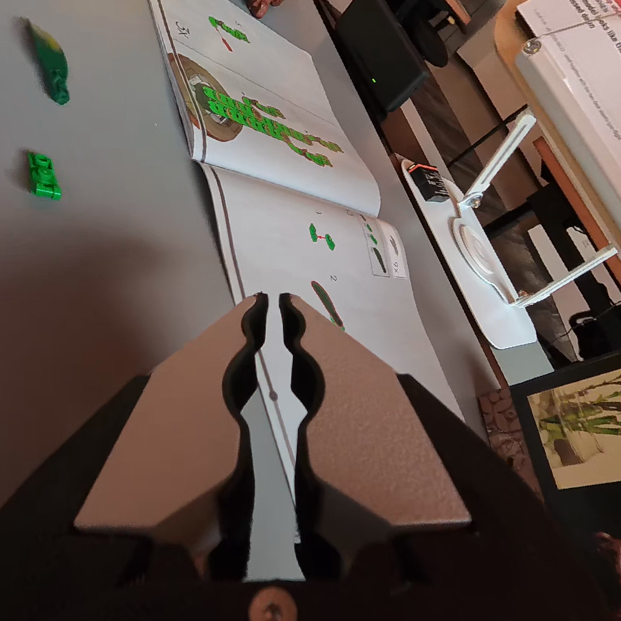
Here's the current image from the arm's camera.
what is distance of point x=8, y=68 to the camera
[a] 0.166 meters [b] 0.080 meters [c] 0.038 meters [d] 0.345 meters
a

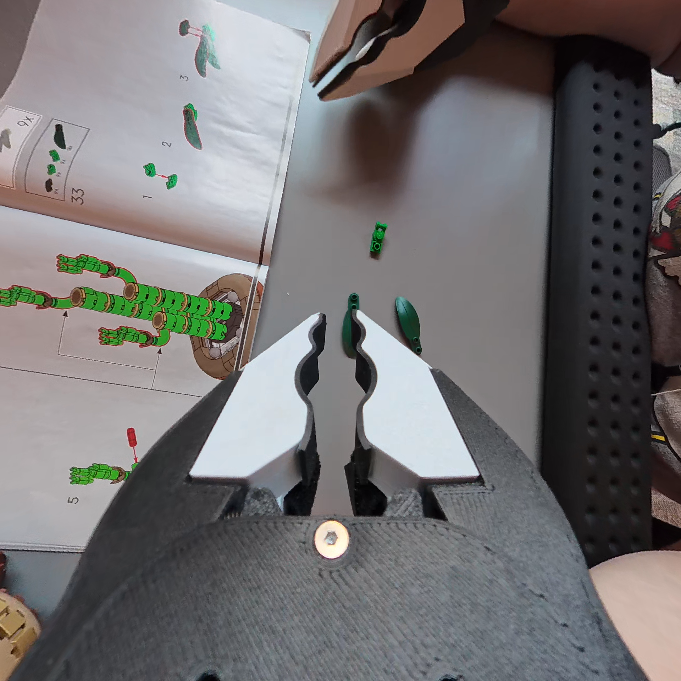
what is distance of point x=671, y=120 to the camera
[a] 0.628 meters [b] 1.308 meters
b

